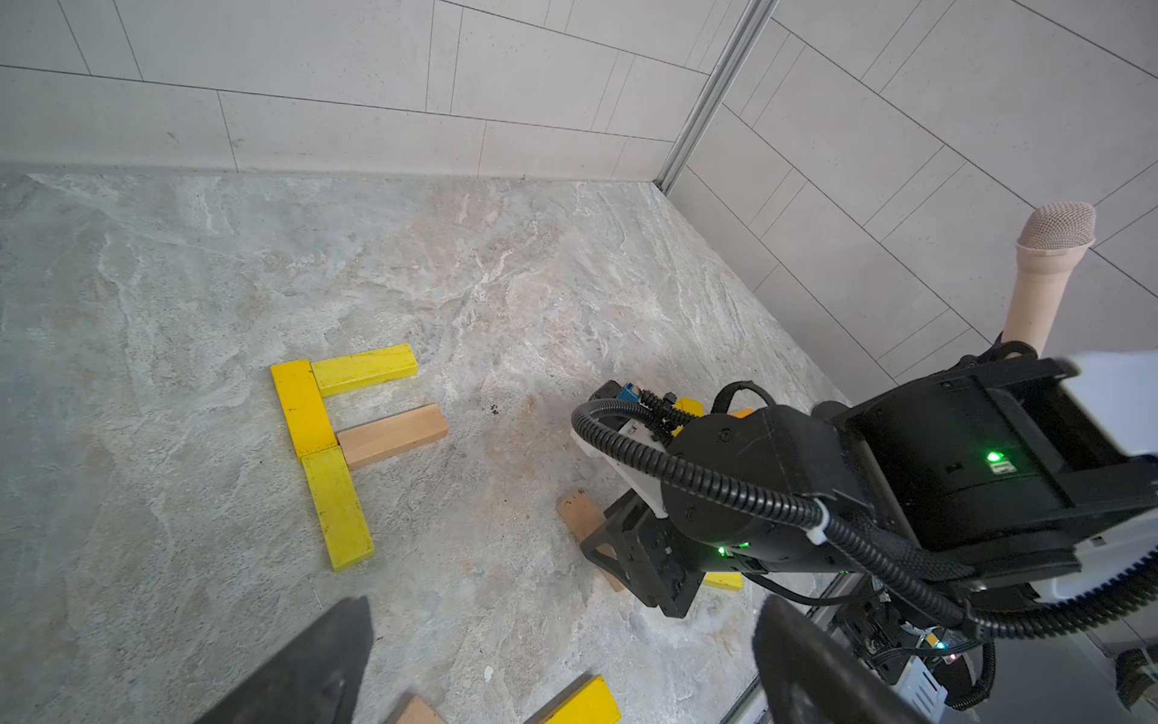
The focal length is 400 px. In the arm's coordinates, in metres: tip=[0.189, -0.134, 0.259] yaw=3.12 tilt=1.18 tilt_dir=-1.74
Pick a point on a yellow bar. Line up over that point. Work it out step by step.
Yellow bar: pixel (311, 433)
Spot straight below the gripper: (437, 688)
Gap right in the picture ≈ -0.130 m
Gap up in the picture ≈ 0.152 m
Picture right, in the arm's axes = (cos(yaw), sin(yaw)) = (cos(3.12), sin(3.12)) = (-1.000, 0.022)
Picture up, in the arm's axes = (-sin(yaw), cos(yaw)) = (-0.022, -1.000)
Move = gap right × picture right + gap up × picture up = -0.130 × (-1.000, 0.022) + 0.152 × (-0.022, -1.000) = (0.127, -0.155) m
Target = tip + move = (0.189, -0.134) + (0.127, -0.155) = (0.316, -0.289) m
Distance to move = √(0.127² + (-0.155)²) = 0.200 m
Lined up before moving (within 0.02 m)? 0.200 ≥ 0.02, so no
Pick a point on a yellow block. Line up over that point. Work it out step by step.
Yellow block: pixel (347, 373)
Spot straight below the gripper: (437, 688)
Gap right in the picture ≈ -0.123 m
Gap up in the picture ≈ 0.212 m
Picture right, in the arm's axes = (cos(yaw), sin(yaw)) = (cos(3.12), sin(3.12)) = (-1.000, 0.022)
Picture up, in the arm's axes = (-sin(yaw), cos(yaw)) = (-0.022, -1.000)
Move = gap right × picture right + gap up × picture up = -0.123 × (-1.000, 0.022) + 0.212 × (-0.022, -1.000) = (0.118, -0.215) m
Target = tip + move = (0.189, -0.134) + (0.118, -0.215) = (0.307, -0.349) m
Distance to move = √(0.118² + (-0.215)²) = 0.245 m
Lined up before moving (within 0.02 m)? 0.245 ≥ 0.02, so no
